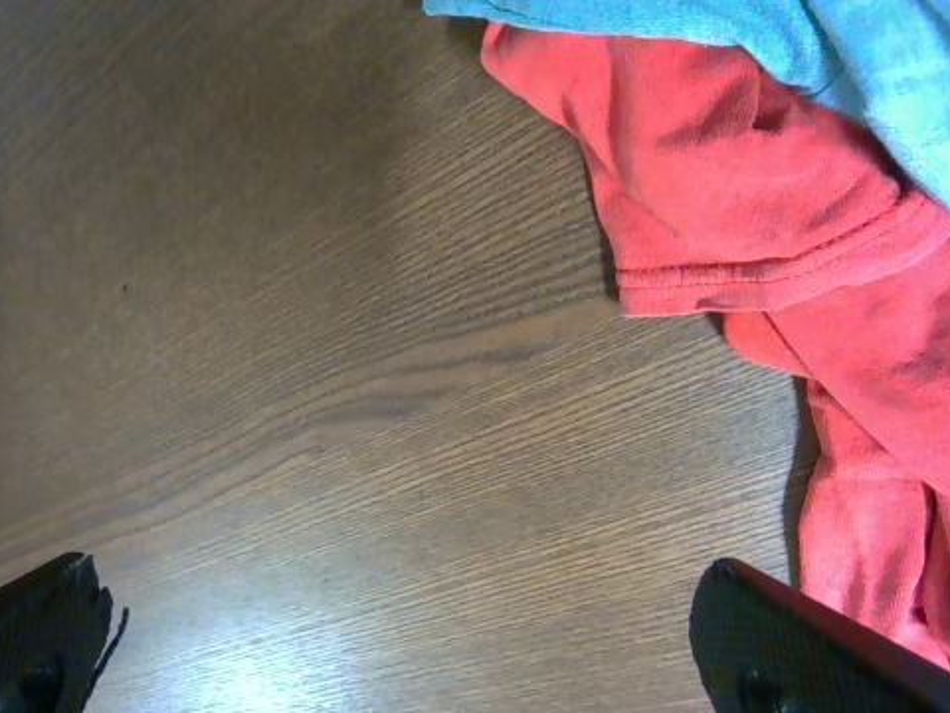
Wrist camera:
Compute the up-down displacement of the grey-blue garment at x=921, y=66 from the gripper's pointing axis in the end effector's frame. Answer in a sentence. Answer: You need 2.8 inches up.
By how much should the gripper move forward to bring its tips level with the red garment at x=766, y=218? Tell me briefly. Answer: Roughly 4.1 inches ahead of the tips.
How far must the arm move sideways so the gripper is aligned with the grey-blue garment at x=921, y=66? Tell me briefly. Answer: About 4.6 inches right.
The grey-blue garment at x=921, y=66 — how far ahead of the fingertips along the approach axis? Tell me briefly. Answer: Roughly 3.3 inches.
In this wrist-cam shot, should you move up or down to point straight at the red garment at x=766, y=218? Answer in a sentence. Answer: The answer is up.
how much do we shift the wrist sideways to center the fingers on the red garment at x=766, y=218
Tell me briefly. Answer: 4.0 inches right or so.
